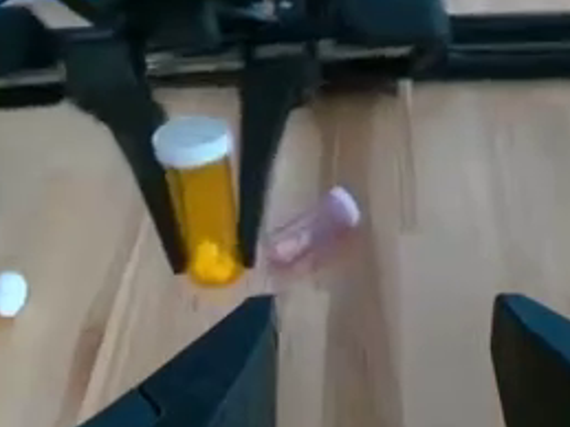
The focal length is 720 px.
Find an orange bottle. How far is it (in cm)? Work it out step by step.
Position in the image: (201, 196)
Endpoints: (190, 115), (205, 282)
Span in pixels = √((205 − 190)² + (282 − 115)²) = 168 px
Real span ≈ 6.0 cm
Depth = focal length × real span / span in pixels = 720 × 6.0 / 168 = 25.7 cm
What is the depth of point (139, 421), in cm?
6.6
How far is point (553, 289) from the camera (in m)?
0.42
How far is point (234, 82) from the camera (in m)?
0.59
